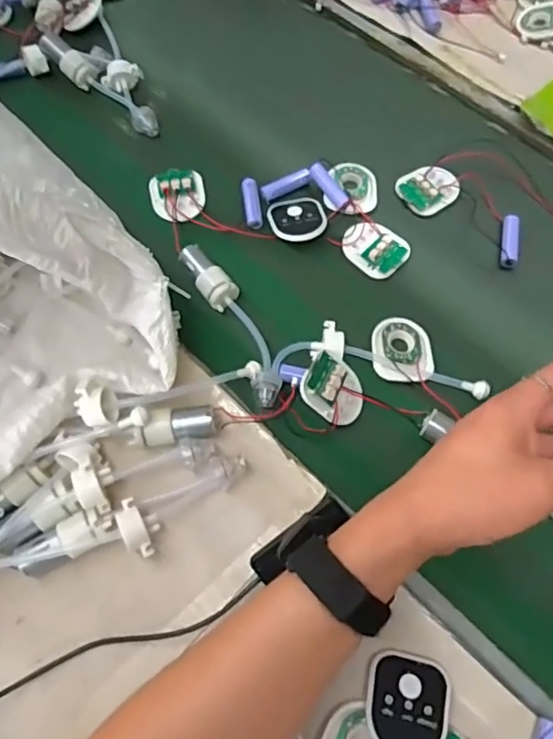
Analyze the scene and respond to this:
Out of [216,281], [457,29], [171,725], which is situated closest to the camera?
[171,725]

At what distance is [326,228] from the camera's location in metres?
0.522

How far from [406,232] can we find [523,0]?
0.378 meters

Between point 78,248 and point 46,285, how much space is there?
0.416 ft

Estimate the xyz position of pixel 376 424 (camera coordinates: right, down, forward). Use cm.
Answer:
(7.7, 4.2, 44.5)

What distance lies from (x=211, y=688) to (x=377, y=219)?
1.328 ft

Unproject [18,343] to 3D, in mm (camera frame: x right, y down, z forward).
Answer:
(-207, -21, 464)

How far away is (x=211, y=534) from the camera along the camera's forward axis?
0.415 meters

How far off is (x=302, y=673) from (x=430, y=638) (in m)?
0.123

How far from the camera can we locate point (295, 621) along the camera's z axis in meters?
0.305

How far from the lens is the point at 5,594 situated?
397 millimetres

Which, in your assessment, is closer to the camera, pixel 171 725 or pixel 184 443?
pixel 171 725

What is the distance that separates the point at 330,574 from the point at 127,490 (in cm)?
18.0

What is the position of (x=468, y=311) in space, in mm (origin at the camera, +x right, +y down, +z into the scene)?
(173, -52, 516)

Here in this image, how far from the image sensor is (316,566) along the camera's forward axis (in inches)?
12.47

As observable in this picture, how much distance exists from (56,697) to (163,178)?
43.2 cm

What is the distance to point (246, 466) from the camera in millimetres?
421

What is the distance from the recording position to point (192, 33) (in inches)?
26.00

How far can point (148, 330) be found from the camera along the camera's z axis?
405 mm

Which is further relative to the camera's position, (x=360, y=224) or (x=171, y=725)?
(x=360, y=224)

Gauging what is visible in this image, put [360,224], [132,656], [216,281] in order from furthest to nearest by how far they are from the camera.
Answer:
1. [360,224]
2. [216,281]
3. [132,656]

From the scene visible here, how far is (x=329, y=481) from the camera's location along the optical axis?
421 mm

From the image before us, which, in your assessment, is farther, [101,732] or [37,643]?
[37,643]
